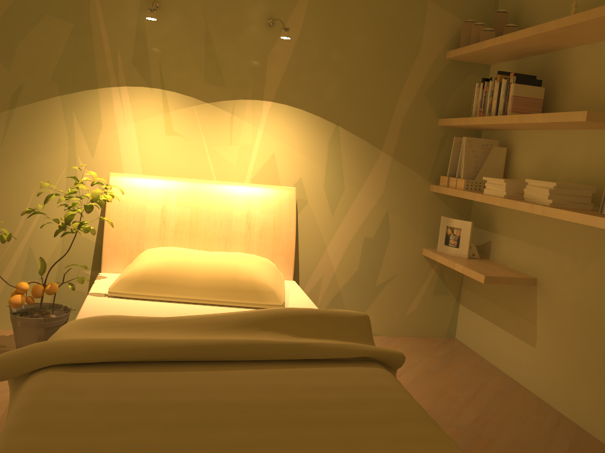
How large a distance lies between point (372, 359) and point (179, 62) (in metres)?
1.99

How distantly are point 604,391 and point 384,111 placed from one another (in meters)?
1.88

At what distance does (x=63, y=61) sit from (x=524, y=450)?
2859 mm

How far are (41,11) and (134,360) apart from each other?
2.10 metres

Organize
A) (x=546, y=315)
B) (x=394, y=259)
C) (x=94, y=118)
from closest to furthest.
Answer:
(x=546, y=315)
(x=94, y=118)
(x=394, y=259)

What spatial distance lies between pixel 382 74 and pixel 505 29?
2.34 ft

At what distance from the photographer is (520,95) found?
115 inches

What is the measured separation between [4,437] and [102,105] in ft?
7.10

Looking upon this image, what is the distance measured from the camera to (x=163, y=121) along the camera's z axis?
3.24 meters

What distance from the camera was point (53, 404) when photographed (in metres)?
1.50

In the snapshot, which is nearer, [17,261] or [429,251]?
[17,261]

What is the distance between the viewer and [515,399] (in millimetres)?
2908

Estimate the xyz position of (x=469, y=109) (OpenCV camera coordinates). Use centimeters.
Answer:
(103, -72, 361)

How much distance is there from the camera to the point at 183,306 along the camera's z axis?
261 centimetres

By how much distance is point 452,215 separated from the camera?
3.70 m

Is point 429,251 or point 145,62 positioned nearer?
point 145,62

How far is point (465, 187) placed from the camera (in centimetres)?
328

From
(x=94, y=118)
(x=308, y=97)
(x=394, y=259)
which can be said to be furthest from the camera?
(x=394, y=259)

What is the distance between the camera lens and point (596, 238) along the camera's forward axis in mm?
2630

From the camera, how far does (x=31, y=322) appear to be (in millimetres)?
2675

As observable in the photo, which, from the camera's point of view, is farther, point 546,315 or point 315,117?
point 315,117

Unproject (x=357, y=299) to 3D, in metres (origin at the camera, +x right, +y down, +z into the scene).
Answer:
(0.34, 0.45, 3.64)

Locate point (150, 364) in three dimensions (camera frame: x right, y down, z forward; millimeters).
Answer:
(-466, 424, 1831)
